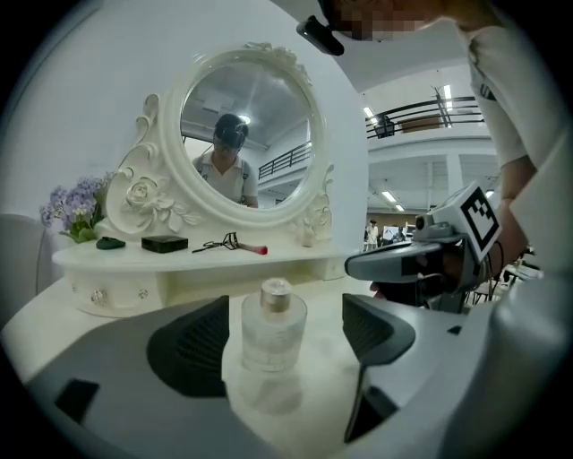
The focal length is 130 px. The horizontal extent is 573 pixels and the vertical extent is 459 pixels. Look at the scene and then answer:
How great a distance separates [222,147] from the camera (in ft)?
0.981

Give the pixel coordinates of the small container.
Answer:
(274, 327)

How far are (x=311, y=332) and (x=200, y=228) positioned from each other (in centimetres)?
28.8

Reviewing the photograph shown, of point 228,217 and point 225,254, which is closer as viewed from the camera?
point 225,254

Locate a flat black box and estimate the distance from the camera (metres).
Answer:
(165, 244), 0.172 metres

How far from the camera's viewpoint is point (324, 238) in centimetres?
49.8

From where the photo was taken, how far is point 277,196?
15.85 inches

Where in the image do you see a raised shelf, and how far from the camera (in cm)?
(197, 256), 19.0 cm

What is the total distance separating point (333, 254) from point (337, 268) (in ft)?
0.204

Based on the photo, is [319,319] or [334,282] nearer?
[319,319]

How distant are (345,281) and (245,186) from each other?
40.3cm

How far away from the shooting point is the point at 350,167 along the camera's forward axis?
626 mm

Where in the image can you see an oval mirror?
[247, 134]

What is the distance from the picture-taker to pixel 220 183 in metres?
0.307

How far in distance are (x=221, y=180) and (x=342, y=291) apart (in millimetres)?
417

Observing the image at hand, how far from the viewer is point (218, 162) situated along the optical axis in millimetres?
300

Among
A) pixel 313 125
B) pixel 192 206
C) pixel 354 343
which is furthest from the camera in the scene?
pixel 313 125

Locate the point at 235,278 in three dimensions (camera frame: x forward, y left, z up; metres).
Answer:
(0.314, 0.128, -0.121)

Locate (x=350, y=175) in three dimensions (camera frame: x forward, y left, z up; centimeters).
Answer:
(62.9, -32.8, 28.0)

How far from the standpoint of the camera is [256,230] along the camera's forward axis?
0.340 m

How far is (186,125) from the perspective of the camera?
0.751 ft

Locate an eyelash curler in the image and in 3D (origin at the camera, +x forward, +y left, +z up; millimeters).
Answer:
(227, 244), at (260, 119, -30)
